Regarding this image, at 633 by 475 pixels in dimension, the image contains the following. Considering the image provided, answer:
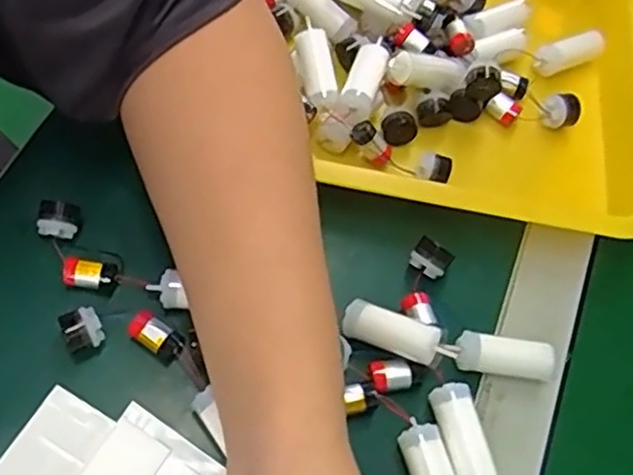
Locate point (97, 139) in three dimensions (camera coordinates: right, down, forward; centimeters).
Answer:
(-12.3, -5.5, 37.7)

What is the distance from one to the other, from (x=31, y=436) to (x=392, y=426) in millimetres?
180

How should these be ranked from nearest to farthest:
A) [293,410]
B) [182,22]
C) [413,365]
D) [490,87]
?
[293,410] → [182,22] → [413,365] → [490,87]

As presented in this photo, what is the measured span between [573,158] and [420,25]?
132 millimetres

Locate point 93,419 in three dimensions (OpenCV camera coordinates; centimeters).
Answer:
(-11.0, 9.0, 33.1)

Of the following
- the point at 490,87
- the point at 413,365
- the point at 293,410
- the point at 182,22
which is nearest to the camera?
the point at 293,410

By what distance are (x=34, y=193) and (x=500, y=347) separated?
0.872 feet

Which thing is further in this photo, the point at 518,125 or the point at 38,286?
the point at 518,125

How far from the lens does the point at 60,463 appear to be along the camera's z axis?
32.4cm

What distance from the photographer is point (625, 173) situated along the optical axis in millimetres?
423

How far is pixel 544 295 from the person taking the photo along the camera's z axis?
1.408 ft

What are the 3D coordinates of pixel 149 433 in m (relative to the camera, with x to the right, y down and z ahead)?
(-0.082, 0.096, 0.331)

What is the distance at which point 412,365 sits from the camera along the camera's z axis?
35.4cm

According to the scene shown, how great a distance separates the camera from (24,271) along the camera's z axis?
1.170ft

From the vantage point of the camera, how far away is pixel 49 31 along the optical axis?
301 mm

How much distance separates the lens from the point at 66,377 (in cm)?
33.7

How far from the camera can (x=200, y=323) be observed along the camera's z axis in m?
0.31

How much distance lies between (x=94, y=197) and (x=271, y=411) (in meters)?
0.18

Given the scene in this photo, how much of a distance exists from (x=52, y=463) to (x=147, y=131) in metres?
0.17

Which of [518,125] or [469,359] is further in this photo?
[518,125]

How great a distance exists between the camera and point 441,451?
33.9 cm

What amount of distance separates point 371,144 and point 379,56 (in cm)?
6.6

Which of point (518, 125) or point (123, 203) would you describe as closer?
point (123, 203)
